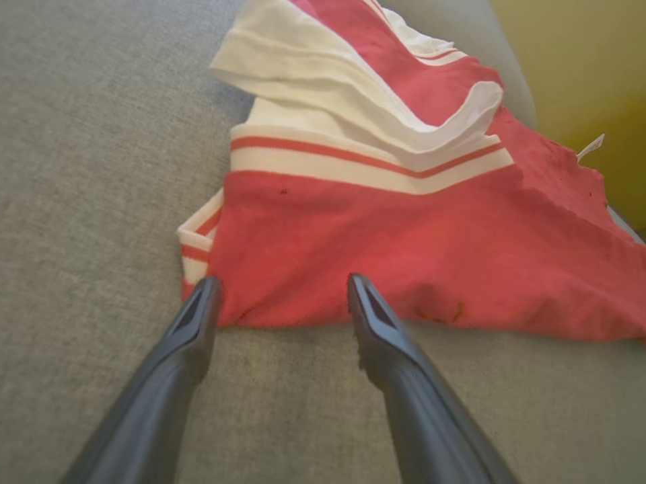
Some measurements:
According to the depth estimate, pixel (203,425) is 8 centimetres from the camera.
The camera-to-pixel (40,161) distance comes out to 8 centimetres.
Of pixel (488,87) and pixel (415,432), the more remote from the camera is pixel (488,87).
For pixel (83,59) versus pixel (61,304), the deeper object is pixel (83,59).
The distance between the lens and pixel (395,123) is 14 centimetres.
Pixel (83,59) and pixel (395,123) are 12 centimetres apart.
